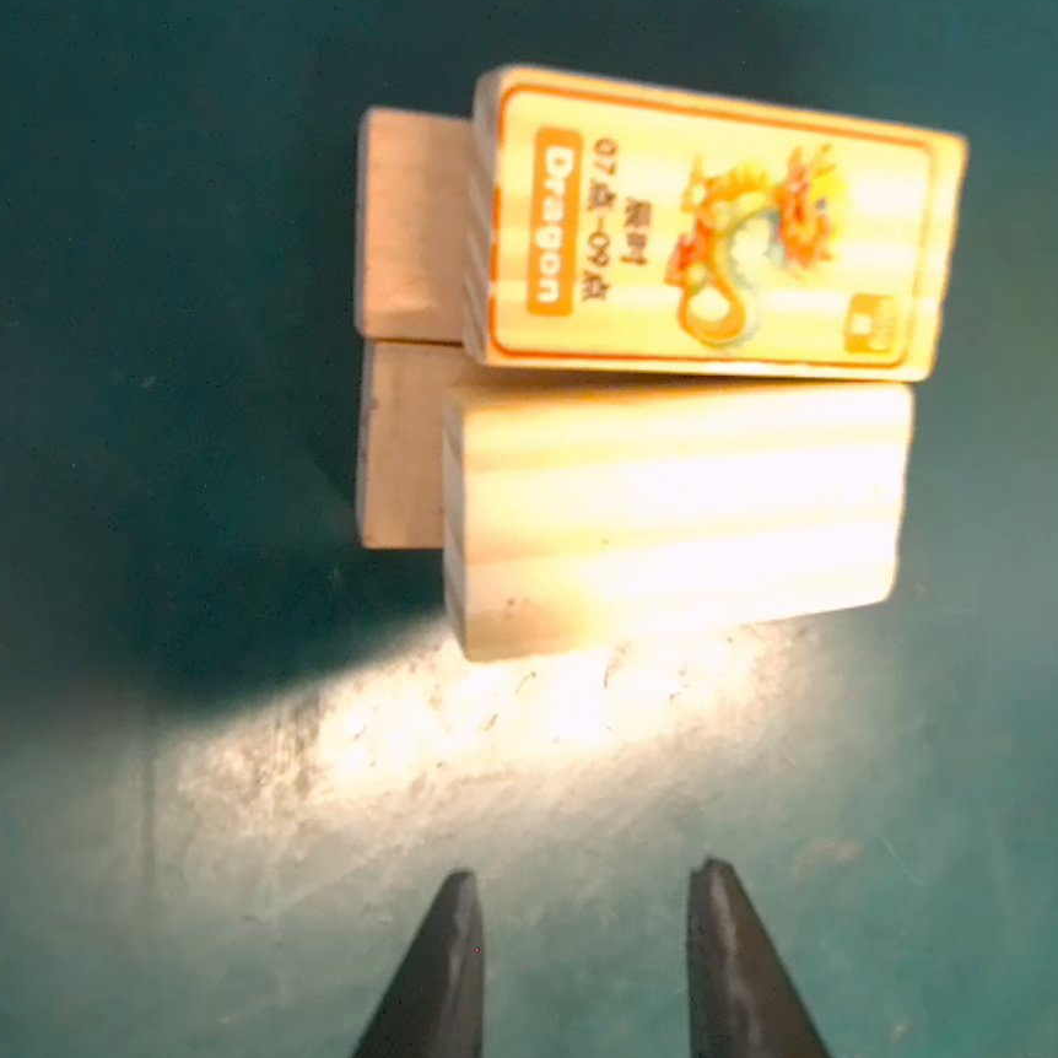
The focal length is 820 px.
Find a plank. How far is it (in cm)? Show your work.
Position in the image: (652, 506)
Endpoints: (675, 384), (682, 628)
Span in pixels = sqrt((682 - 675)**2 + (628 - 384)**2) = 244 px
Actual span ~ 2.9 cm
Distance = focal length * actual span / span in pixels = 820 * 2.9 / 244 = 9.7 cm
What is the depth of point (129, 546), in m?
0.11
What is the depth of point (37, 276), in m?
0.10
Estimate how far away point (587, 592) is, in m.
0.10
